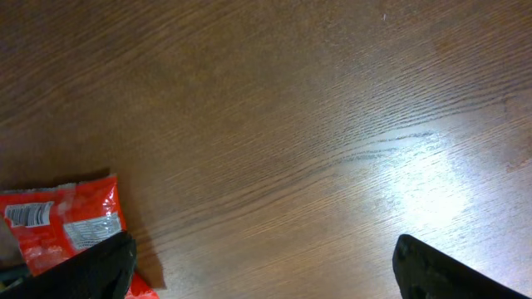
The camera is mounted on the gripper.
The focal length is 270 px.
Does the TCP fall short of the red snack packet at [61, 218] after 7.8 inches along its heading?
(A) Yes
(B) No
(B) No
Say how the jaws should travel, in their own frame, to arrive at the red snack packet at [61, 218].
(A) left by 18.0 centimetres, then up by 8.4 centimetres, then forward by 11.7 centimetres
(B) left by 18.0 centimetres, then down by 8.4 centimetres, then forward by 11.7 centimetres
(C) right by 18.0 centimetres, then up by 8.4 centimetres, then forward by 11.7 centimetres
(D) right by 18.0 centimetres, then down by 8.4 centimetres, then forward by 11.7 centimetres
(B) left by 18.0 centimetres, then down by 8.4 centimetres, then forward by 11.7 centimetres
